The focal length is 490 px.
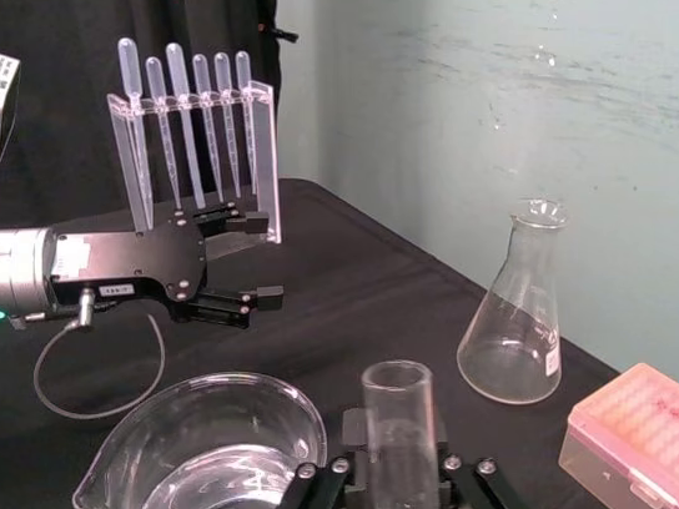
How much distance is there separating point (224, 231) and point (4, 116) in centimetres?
18.3

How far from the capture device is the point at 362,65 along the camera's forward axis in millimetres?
1059

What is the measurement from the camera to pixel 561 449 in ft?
1.133

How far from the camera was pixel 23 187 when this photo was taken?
41.56 inches

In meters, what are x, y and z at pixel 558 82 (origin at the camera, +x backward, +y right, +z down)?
(-0.667, 0.306, -0.240)

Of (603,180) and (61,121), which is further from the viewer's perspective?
(61,121)

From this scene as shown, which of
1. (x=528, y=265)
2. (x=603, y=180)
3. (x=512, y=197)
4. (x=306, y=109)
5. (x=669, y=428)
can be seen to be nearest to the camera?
(x=669, y=428)

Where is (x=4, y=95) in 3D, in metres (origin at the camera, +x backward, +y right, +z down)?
(-0.231, -0.153, -0.073)

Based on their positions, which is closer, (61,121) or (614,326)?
(614,326)

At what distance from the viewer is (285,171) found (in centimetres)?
156.7

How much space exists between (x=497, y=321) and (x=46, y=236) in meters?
0.322

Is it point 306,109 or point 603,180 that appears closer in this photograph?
point 603,180

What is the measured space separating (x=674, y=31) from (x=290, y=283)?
0.513 metres

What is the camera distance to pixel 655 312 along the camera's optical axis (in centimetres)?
63.2

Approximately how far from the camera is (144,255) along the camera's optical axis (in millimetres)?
346

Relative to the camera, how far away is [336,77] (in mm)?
1162

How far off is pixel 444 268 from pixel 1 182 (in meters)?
0.960

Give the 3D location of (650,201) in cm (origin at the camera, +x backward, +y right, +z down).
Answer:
(-59.8, 39.4, -6.7)

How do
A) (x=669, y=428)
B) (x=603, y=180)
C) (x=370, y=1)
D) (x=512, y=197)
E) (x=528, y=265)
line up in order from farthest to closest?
1. (x=370, y=1)
2. (x=512, y=197)
3. (x=603, y=180)
4. (x=528, y=265)
5. (x=669, y=428)

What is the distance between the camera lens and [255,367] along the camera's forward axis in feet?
1.397

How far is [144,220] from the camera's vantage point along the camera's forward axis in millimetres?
530

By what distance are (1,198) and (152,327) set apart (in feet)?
2.632

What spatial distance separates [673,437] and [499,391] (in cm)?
12.1
